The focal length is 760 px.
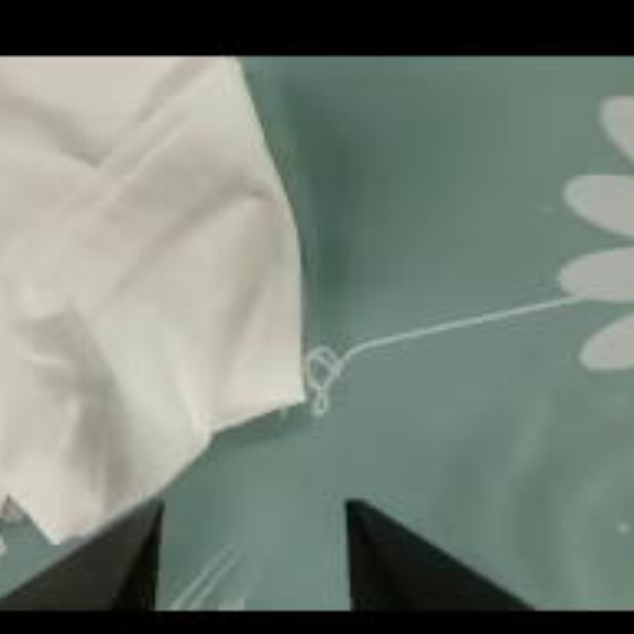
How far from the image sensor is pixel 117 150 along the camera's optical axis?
246 mm

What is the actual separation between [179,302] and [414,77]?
3.88 inches

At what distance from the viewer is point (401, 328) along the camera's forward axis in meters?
0.23

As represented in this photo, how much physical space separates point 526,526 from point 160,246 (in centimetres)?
14.5

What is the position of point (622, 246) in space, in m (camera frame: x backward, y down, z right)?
(-0.212, -0.018, 0.081)

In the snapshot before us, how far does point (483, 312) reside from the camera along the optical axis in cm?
22.5

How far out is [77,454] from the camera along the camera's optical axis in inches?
10.03

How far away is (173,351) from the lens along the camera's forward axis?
251mm

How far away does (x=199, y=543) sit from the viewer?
0.27m

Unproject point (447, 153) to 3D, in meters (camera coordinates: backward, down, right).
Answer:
(-0.219, -0.045, 0.036)

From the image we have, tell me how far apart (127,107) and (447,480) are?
6.11 inches

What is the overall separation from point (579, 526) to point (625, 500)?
0.01 metres

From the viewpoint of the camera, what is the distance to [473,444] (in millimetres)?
233

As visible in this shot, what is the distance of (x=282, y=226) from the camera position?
23.5 cm

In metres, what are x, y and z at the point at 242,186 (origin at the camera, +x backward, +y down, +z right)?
(-0.236, -0.040, -0.023)

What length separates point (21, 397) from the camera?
0.26 m

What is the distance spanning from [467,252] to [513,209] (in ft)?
0.06
